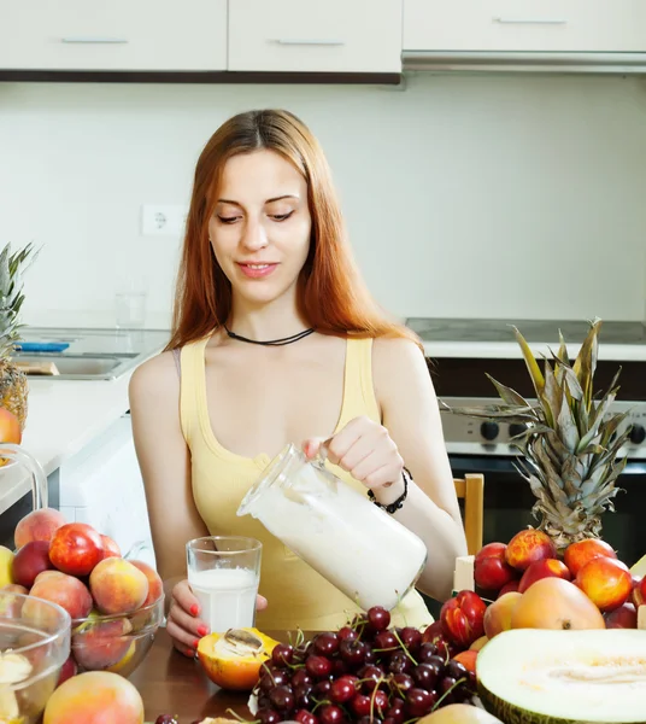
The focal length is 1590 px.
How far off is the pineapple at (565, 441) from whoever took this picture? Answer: 1.58m
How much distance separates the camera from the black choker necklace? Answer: 2.21m
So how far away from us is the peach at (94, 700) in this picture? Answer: 1.30m
